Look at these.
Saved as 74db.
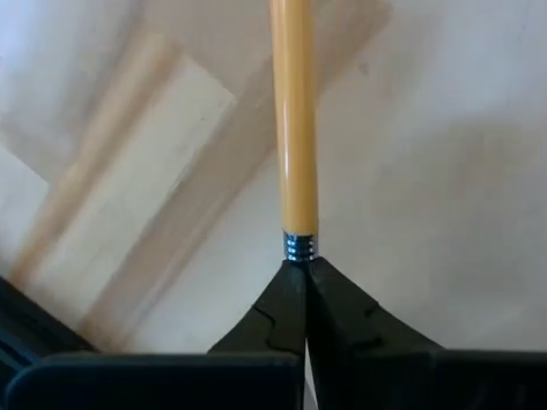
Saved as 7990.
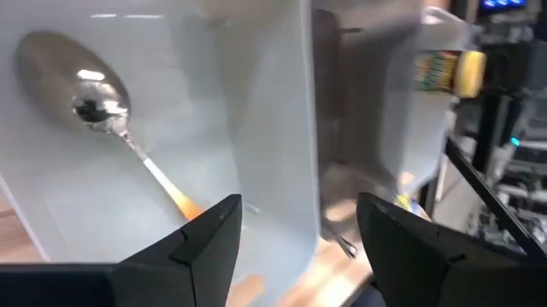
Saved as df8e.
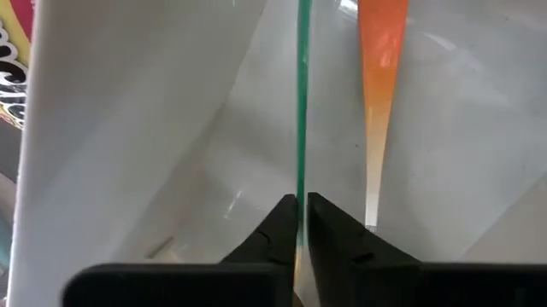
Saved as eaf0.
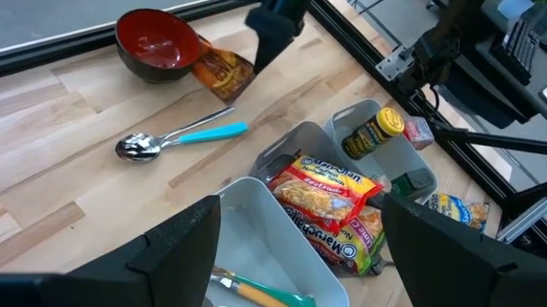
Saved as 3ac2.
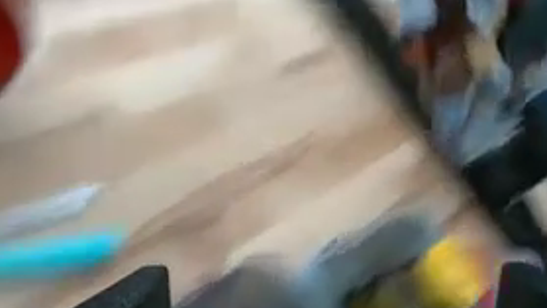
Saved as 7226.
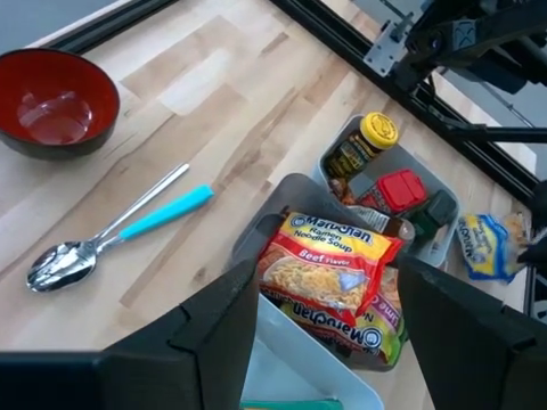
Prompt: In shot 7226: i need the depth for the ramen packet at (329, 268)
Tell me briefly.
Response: Somewhere near 37.0 centimetres.

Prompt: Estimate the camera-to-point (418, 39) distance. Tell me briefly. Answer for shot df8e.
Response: It's 9.0 centimetres away.

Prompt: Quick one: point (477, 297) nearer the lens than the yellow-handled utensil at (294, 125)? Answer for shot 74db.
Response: no

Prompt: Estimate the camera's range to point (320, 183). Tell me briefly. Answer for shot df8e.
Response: Maybe 11.3 centimetres.

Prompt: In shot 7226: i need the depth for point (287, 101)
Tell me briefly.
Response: The camera is 56.4 centimetres from point (287, 101).

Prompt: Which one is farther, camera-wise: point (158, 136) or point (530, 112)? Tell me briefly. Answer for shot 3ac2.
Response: It's point (530, 112).

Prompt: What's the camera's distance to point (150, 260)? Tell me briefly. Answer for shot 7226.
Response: It's about 38.7 centimetres away.

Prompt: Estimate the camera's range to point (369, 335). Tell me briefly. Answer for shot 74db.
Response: Estimated at 6.3 centimetres.

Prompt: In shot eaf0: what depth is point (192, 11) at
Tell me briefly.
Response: Its depth is about 56.4 centimetres.

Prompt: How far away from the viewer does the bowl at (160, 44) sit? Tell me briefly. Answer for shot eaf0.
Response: Its depth is about 46.9 centimetres.

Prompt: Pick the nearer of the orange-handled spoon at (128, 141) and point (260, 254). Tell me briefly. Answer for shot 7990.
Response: The orange-handled spoon at (128, 141) is in front.

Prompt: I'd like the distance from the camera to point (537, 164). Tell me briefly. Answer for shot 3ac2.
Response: Around 64.2 centimetres.

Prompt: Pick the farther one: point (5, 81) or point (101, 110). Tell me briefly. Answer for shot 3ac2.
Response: Point (101, 110) is more distant.

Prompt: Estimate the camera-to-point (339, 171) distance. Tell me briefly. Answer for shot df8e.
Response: I'd estimate 11.0 centimetres.

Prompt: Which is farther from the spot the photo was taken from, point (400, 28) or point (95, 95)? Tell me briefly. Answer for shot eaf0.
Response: Point (400, 28) is deeper.

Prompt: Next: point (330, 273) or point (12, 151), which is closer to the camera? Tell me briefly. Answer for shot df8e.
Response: The nearer one is point (330, 273).

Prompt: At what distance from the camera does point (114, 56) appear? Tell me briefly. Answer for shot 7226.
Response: It's about 48.1 centimetres away.

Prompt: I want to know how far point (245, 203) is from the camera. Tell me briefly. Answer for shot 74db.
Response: Looks like 14.6 centimetres.

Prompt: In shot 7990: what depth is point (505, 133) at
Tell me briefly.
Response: Roughly 87.6 centimetres.

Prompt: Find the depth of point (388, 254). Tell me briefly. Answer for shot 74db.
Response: About 14.2 centimetres.

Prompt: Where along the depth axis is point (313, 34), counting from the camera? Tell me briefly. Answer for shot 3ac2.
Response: It's about 68.8 centimetres away.

